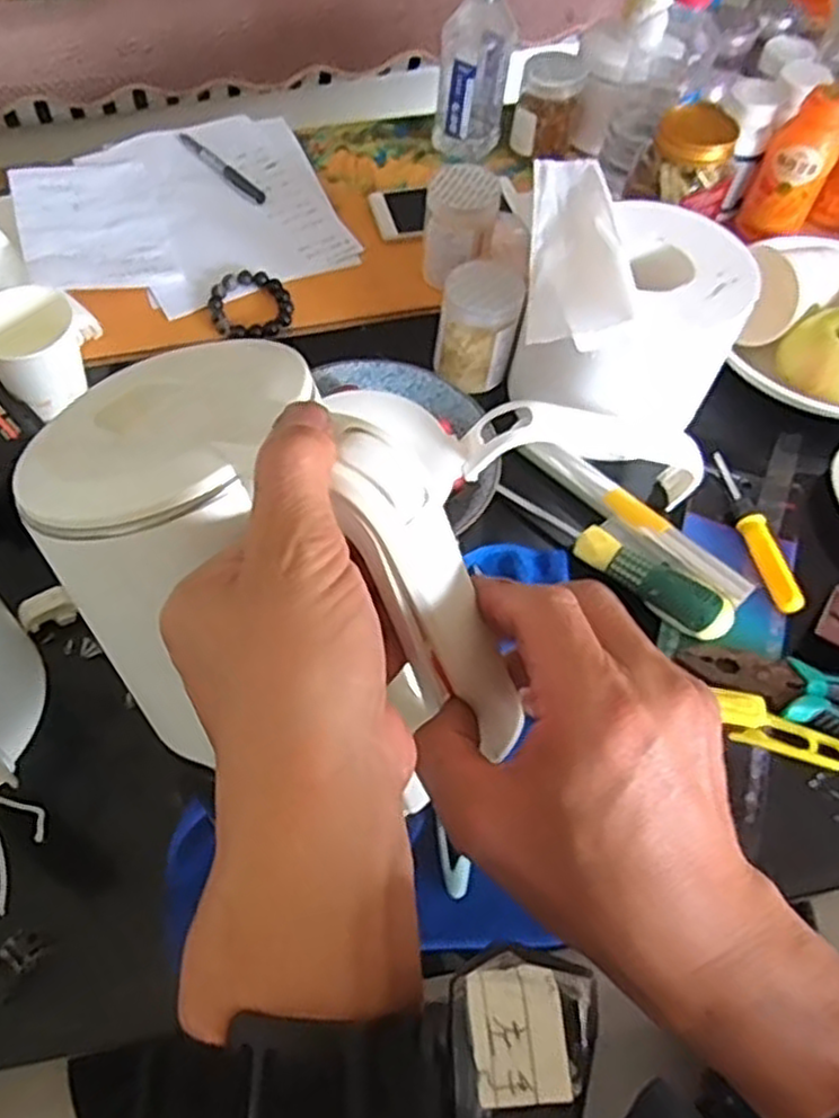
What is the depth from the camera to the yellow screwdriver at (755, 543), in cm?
57.2
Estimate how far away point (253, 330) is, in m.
0.69
